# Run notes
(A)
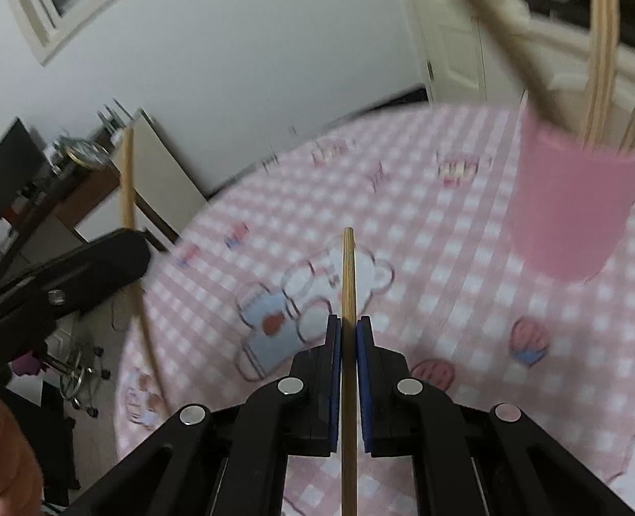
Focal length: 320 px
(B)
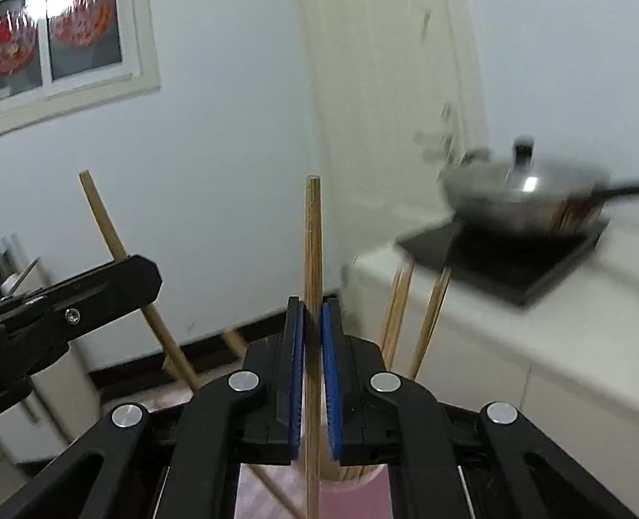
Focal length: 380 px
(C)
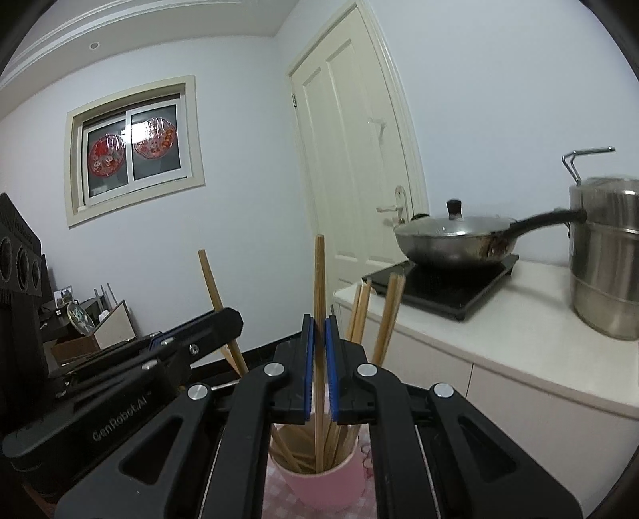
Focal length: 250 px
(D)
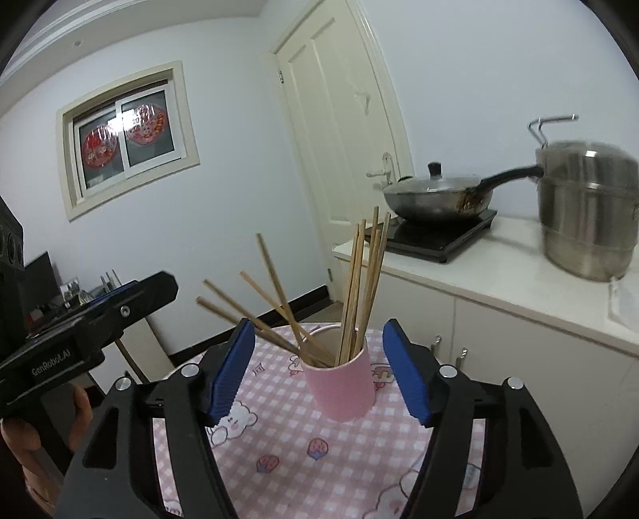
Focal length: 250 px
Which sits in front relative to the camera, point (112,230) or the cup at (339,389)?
The cup at (339,389) is in front.
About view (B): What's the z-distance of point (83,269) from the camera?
Looks like 1423 mm.
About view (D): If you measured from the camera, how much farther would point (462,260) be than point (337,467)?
By about 252 mm.
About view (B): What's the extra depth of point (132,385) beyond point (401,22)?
About 622 mm further away.
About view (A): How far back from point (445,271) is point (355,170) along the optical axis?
Depth difference is 104 mm.
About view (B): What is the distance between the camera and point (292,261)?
1883 mm from the camera.
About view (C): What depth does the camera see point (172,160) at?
I'd estimate 1346 mm.
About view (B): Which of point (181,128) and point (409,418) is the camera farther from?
Point (181,128) is further away.
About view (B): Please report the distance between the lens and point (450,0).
Point (450,0) sits about 787 mm away.
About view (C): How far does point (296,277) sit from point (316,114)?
It's about 1101 mm.
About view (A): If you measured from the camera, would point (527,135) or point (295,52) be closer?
Point (527,135) sits closer.
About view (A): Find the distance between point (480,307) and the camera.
Around 184 mm.
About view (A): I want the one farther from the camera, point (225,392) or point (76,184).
The more distant is point (76,184).
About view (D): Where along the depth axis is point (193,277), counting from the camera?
I'd say 1515 mm.
